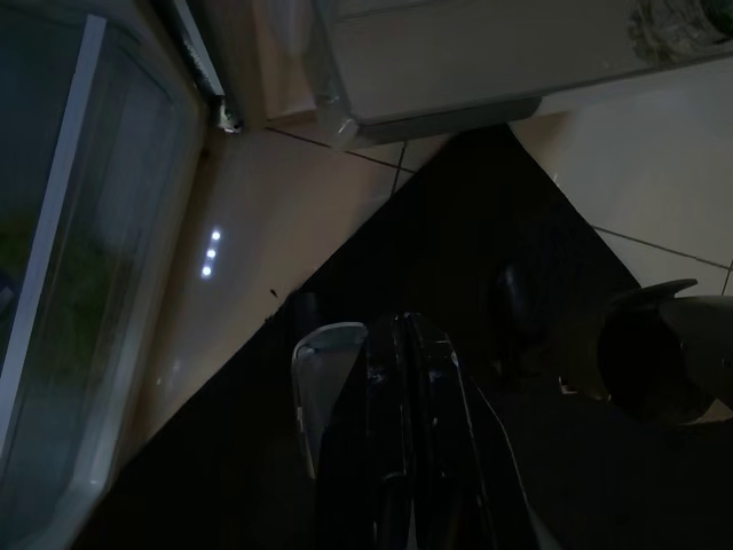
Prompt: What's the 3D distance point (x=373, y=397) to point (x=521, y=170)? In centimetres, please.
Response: 67.8 cm.

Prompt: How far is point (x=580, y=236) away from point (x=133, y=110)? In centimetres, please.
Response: 63.1 cm.

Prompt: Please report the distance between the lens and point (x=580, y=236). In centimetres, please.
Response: 71.4 cm.

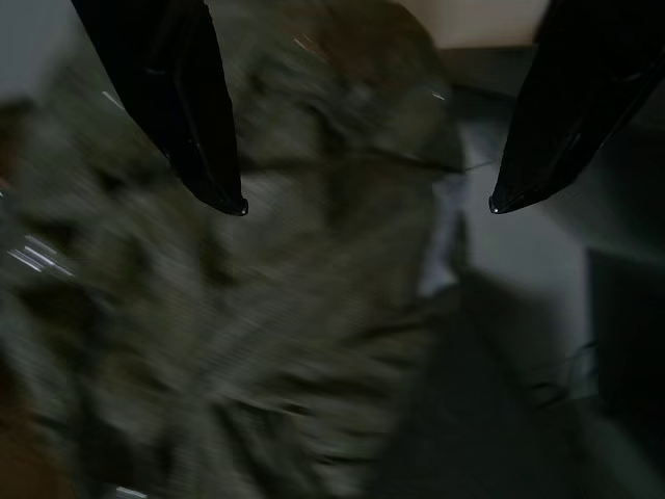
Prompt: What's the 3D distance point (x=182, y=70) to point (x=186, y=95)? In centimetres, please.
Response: 0.4 cm.

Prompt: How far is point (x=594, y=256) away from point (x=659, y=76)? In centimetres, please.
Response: 99.7 cm.

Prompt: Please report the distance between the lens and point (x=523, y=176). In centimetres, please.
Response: 9.9 cm.

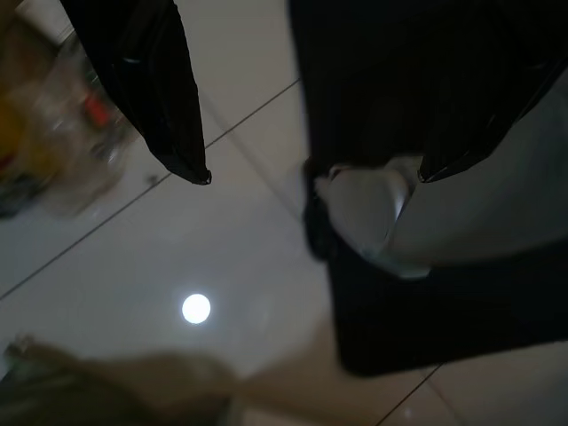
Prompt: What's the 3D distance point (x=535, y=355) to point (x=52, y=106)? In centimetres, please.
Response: 116.9 cm.

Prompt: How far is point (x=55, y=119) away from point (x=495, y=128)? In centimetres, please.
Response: 64.3 cm.

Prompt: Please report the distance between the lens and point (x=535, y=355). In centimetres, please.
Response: 86.1 cm.

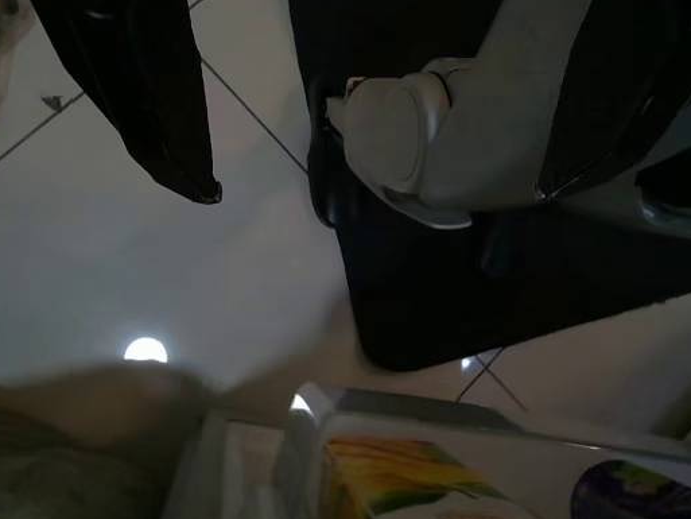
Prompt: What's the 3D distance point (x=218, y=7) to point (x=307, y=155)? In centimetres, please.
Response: 21.2 cm.

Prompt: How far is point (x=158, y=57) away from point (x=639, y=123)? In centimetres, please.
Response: 7.7 cm.

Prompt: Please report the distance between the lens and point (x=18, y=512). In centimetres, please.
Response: 37.1 cm.

